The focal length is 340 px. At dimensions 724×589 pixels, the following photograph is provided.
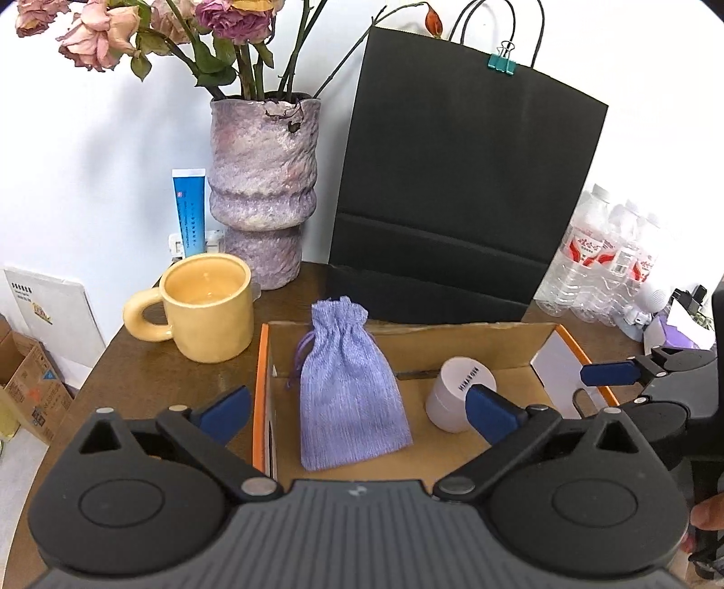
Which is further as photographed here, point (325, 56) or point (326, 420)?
point (325, 56)

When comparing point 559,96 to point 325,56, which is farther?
point 325,56

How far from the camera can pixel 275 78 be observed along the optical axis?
35.8cm

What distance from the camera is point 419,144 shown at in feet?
0.972

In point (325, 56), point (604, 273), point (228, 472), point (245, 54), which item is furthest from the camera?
point (604, 273)

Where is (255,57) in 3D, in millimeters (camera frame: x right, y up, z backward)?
(-101, 240, -254)

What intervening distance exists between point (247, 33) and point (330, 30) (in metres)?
0.186

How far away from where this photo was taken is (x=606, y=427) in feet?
0.236

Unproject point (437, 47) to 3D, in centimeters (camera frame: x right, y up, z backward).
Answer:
(7.3, 23.7, -23.9)

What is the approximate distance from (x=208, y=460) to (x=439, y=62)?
33.4cm

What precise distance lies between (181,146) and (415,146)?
13.84 inches

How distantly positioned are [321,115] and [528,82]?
0.839ft

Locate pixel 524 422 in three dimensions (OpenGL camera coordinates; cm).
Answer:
(5.2, -3.7, -9.2)

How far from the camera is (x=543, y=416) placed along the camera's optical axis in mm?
85

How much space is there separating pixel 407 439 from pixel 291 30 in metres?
0.483

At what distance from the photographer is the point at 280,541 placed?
43 millimetres

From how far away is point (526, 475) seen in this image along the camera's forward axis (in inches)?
2.26

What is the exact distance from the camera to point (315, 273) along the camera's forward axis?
48.0 centimetres

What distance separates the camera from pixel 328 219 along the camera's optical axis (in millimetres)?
470

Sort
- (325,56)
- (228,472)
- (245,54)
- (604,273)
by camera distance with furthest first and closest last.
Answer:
1. (604,273)
2. (325,56)
3. (245,54)
4. (228,472)

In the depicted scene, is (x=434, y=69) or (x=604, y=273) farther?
(x=604, y=273)

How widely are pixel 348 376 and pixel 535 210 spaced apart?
0.256 metres

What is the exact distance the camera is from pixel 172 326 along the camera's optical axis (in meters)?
0.304
